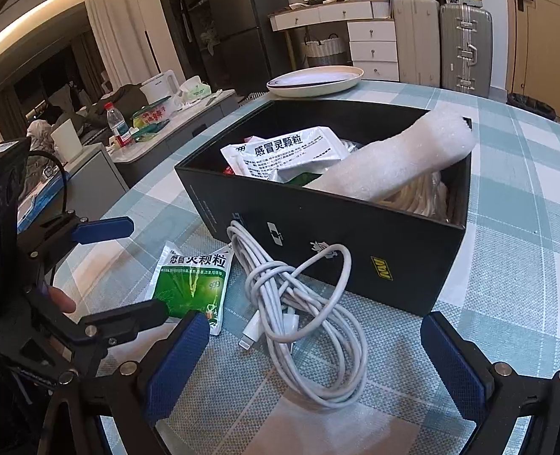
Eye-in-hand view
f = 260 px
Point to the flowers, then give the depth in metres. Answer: No flowers in view, so I can't say.
Locate the green sachet and estimate the distance from the camera (metres). Answer: column 192, row 279, 0.175 m
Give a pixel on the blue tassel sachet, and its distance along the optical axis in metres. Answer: This image doesn't seem to have a blue tassel sachet in it.
Is a low side cabinet visible? Answer: Yes.
Distance, the surface at column 461, row 316 to the white sachet at column 285, row 152? Use a full sentence. Answer: A straight line from the surface at column 461, row 316 to the white sachet at column 285, row 152 would be 0.160 m long.
Is the black box at column 360, row 231 more than 0.068 m from where the picture was taken? Answer: Yes.
